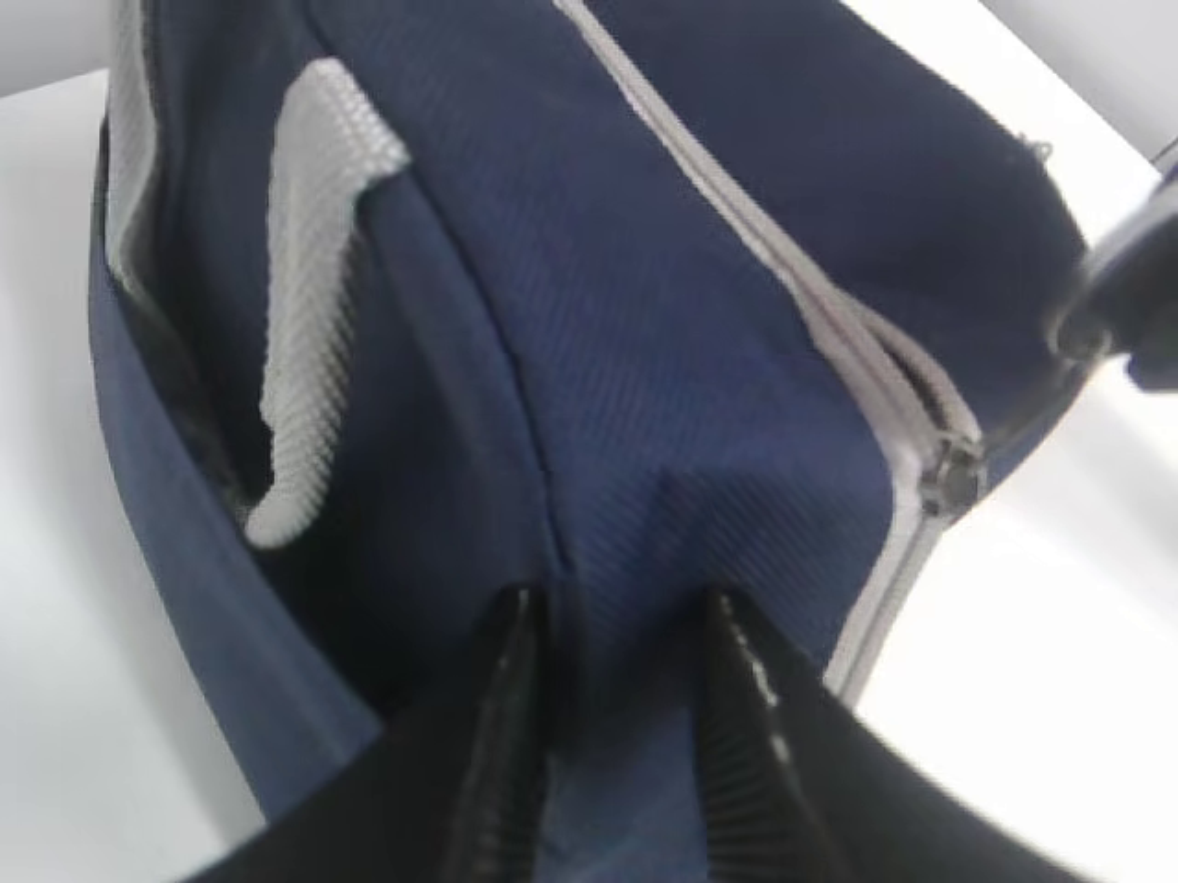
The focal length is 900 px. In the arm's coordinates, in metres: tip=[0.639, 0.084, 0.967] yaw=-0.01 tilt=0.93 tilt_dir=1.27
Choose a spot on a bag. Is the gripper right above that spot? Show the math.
Bag: at (508, 354)
Going straight down, the gripper lands at: (609, 678)
Error right in the image ~ -0.022 m
Error up in the image ~ 0.032 m
Image right, in the arm's axes = (cos(yaw), sin(yaw)) = (cos(-0.01), sin(-0.01)) = (1.000, -0.010)
Image up, in the arm's axes = (-sin(yaw), cos(yaw)) = (0.010, 1.000)
Move = error right * image right + error up * image up = -0.022 * (1.000, -0.010) + 0.032 * (0.010, 1.000) = (-0.022, 0.032) m
Goal = tip + move = (0.639, 0.084) + (-0.022, 0.032) = (0.617, 0.116) m
Distance to move = sqrt((-0.022)**2 + 0.032**2) = 0.039 m
Lined up (within 0.02 m)? 0.039 >= 0.02, so no
